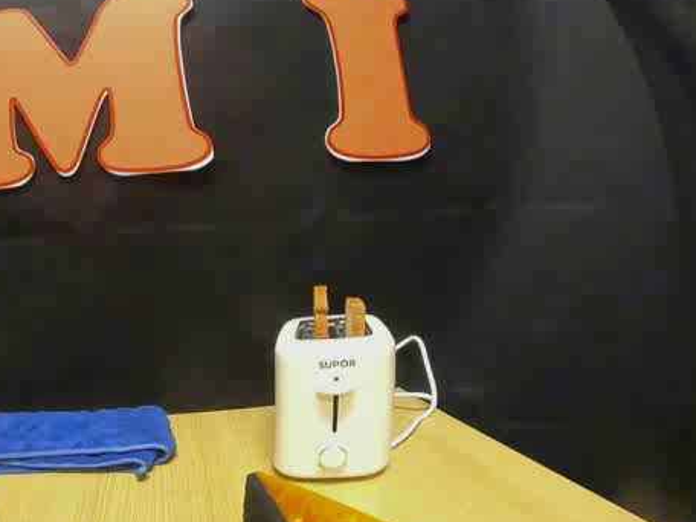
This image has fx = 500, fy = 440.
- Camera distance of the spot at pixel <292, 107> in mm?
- 682 mm.
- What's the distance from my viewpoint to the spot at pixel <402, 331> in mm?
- 751 mm.
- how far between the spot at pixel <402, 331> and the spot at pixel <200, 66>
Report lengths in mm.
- 531 mm.
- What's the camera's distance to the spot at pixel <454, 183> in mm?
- 732 mm.
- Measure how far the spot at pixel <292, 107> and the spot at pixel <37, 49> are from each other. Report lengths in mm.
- 406 mm.
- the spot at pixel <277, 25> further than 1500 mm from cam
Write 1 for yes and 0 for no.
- 0
